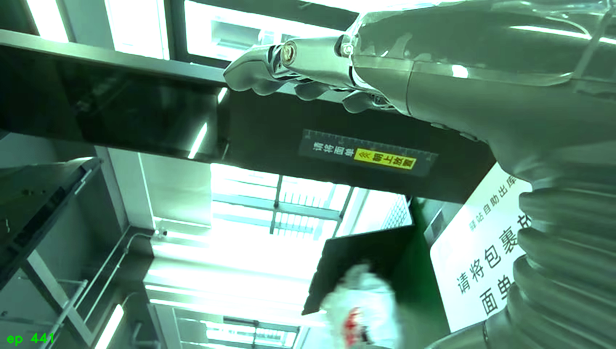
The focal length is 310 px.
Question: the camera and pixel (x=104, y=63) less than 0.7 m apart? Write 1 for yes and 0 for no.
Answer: 1

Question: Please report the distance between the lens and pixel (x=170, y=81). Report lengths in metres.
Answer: Maybe 0.414 m.

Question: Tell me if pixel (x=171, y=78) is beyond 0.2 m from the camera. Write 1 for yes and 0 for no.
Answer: 1

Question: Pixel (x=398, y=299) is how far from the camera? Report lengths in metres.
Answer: Depth: 0.774 m.

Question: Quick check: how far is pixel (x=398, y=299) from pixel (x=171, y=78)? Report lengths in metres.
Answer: The distance is about 0.700 m.

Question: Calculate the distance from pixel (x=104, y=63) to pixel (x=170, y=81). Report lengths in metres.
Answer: About 0.084 m apart.

